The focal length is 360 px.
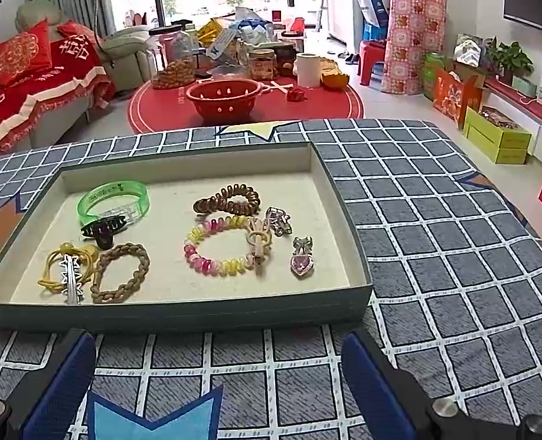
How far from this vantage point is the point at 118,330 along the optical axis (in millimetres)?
226

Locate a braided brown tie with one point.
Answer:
(121, 273)

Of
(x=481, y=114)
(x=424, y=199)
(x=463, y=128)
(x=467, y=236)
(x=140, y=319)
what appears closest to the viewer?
(x=140, y=319)

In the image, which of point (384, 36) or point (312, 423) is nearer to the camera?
point (312, 423)

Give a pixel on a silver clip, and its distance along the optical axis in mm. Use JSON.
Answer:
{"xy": [66, 276], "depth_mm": 260}

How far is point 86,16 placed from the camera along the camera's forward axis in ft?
8.759

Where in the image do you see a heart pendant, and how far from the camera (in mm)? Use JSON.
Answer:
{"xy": [300, 262], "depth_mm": 277}

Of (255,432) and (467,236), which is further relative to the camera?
(467,236)

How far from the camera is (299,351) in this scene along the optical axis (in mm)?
222

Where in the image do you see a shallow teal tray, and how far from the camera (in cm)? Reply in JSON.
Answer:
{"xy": [168, 314], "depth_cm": 21.7}

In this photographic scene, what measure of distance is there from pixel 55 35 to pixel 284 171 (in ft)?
8.415

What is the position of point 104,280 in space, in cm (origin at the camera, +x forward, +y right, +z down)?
(26.9, -13.3, 4.9)

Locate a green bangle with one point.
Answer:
(112, 197)

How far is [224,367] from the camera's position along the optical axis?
0.696ft

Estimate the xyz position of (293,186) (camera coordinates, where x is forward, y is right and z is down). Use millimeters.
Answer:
(377, 23, -35)

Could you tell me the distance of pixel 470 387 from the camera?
0.192 m

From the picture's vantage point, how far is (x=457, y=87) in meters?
1.908

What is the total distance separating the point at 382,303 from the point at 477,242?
0.133 meters

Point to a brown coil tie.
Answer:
(227,199)

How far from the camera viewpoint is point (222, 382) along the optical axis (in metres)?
0.205

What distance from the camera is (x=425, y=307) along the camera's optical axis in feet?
0.815

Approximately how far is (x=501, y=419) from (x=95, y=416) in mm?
255

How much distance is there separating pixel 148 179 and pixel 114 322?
0.669 feet
